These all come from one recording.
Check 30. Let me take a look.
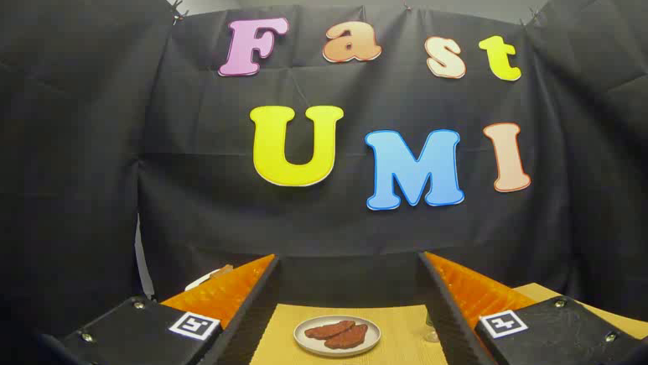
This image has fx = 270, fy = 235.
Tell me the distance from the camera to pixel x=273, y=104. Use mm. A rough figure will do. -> Roughly 874 mm from the viewpoint.
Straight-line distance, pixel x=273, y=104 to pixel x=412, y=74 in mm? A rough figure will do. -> 514 mm or so.
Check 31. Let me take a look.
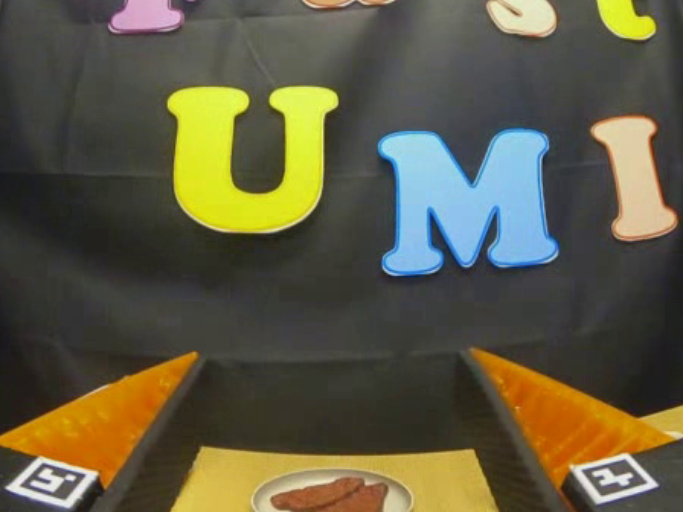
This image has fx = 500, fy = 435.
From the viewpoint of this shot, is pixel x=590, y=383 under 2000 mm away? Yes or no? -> yes
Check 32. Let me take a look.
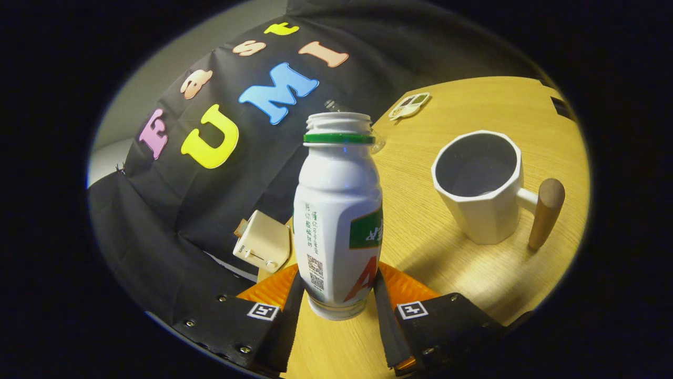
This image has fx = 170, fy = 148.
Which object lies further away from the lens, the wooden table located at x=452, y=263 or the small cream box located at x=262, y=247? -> The small cream box is the more distant one.
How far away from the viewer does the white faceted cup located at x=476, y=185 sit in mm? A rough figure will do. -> 166 mm or so.
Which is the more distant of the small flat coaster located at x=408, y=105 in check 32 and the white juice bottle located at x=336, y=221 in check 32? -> The small flat coaster is deeper.
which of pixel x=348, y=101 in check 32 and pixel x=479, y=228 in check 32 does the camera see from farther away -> pixel x=348, y=101 in check 32
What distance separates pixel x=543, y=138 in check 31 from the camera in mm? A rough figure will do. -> Somewhere near 875 mm.
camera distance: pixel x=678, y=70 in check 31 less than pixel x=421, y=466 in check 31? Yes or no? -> no
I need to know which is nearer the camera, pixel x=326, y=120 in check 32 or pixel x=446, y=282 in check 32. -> Pixel x=326, y=120 in check 32 is closer.
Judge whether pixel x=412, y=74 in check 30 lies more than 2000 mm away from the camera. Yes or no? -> no
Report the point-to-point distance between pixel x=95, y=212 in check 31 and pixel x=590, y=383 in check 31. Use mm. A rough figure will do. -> Somewhere around 970 mm.
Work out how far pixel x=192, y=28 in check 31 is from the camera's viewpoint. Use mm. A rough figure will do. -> I'd say 842 mm.
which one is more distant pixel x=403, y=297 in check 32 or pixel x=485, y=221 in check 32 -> Looks like pixel x=485, y=221 in check 32.
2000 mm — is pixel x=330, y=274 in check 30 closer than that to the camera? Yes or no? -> yes
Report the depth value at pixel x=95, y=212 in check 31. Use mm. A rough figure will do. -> About 788 mm from the camera.
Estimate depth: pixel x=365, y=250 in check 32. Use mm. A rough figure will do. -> Approximately 94 mm.
